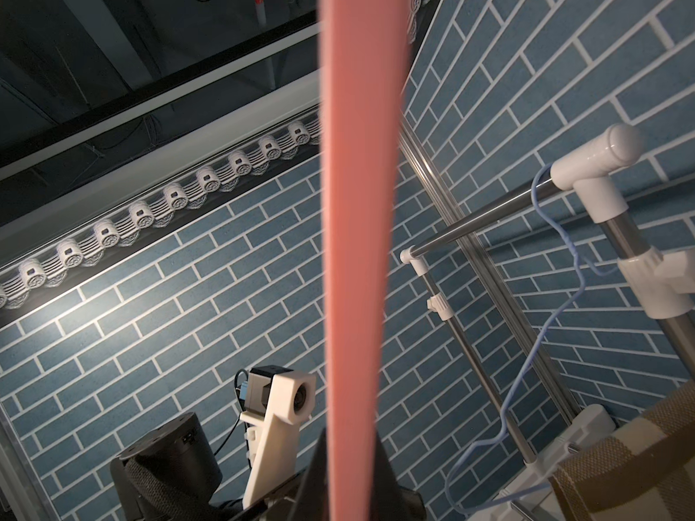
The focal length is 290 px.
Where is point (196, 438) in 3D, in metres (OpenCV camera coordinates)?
(-0.134, 0.148, 0.252)

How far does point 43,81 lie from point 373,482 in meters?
2.42

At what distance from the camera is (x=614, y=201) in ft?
0.76

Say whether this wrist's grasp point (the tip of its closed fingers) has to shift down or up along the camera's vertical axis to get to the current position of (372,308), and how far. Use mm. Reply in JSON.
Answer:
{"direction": "up", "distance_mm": 47}

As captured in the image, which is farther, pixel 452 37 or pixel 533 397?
pixel 533 397

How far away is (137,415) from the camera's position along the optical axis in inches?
22.33

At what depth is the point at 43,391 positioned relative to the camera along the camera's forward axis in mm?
546

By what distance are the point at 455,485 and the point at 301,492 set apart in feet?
2.48

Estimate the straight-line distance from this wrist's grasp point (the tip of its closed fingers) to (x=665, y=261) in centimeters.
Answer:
27.0

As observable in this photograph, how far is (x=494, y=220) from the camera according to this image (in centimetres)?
34.5

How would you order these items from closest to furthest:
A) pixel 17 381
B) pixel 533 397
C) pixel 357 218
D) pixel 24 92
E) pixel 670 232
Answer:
pixel 357 218
pixel 670 232
pixel 17 381
pixel 533 397
pixel 24 92

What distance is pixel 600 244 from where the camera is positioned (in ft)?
1.52

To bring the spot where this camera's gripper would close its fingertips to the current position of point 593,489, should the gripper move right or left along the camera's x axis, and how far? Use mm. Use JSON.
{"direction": "right", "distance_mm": 202}

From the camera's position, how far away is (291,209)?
66.4 cm

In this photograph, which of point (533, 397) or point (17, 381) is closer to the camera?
point (17, 381)

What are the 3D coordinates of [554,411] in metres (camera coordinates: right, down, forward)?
(0.495, 0.339, 0.702)

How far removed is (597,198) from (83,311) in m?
0.82

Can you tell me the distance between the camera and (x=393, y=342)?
0.67 meters

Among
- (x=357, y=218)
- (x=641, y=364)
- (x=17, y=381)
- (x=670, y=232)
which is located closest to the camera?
(x=357, y=218)

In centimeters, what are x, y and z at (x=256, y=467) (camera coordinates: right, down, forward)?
(-7.0, 14.8, 21.7)

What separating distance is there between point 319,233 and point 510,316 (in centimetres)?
48.4

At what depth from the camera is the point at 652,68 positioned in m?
0.33

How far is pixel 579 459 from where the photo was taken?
0.818 feet

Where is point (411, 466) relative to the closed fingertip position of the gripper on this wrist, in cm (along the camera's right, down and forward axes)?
(14.1, 37.0, 54.2)

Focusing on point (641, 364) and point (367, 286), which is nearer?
point (367, 286)

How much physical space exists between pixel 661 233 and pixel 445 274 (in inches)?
14.63

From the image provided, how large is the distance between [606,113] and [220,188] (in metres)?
0.66
